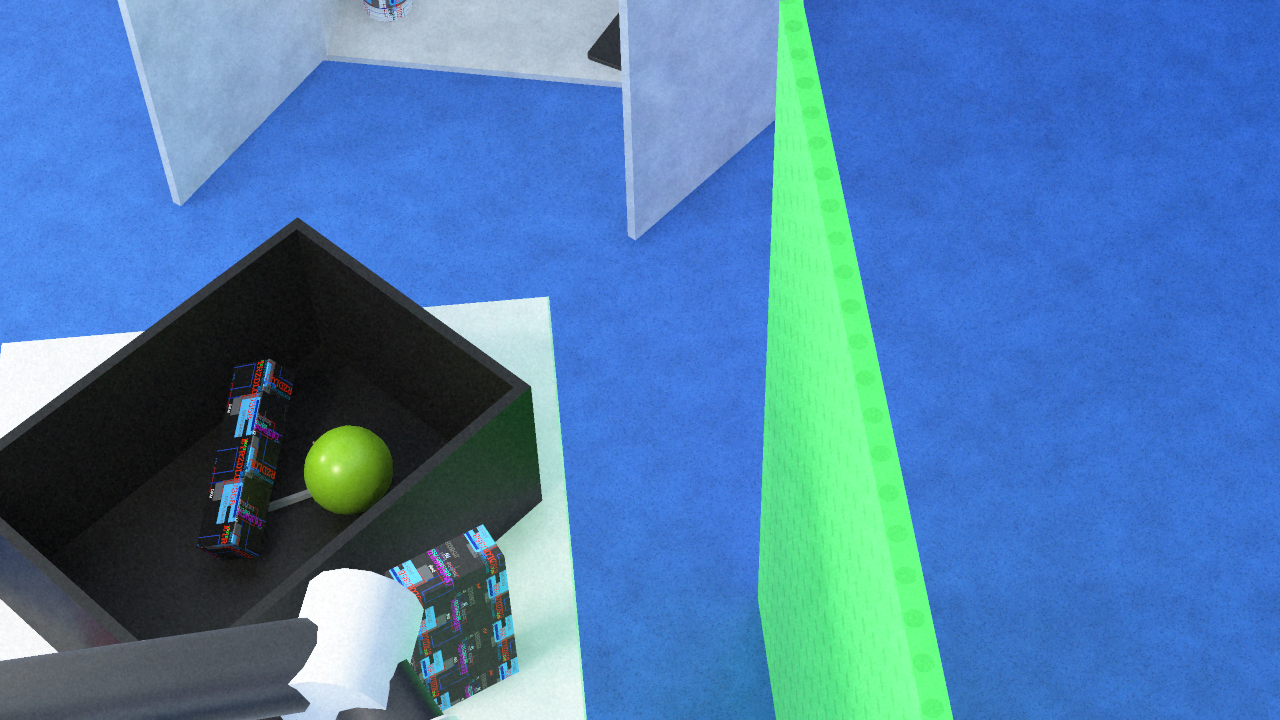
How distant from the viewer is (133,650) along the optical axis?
135.0 centimetres

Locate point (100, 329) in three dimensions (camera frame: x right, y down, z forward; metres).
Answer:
(-0.729, -0.041, 2.944)

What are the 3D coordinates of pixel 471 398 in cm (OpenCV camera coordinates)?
(-15.1, 3.5, 195.4)

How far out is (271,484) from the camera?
1.975 m

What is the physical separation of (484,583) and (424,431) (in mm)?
322

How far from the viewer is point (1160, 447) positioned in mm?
2781

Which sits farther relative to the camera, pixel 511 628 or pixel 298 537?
pixel 298 537

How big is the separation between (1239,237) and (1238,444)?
360mm

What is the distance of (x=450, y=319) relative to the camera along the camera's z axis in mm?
2148

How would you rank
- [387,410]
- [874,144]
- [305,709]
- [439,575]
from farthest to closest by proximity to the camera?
[874,144] → [387,410] → [439,575] → [305,709]

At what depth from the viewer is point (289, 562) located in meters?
1.968

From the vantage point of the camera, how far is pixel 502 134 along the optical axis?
316.0 cm

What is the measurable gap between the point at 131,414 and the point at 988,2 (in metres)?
1.779

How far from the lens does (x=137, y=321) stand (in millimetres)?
2951

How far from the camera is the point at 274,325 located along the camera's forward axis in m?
2.051

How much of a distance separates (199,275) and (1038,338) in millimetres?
1144

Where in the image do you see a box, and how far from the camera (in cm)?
(246, 460), 195.5 cm

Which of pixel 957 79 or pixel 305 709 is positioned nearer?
pixel 305 709
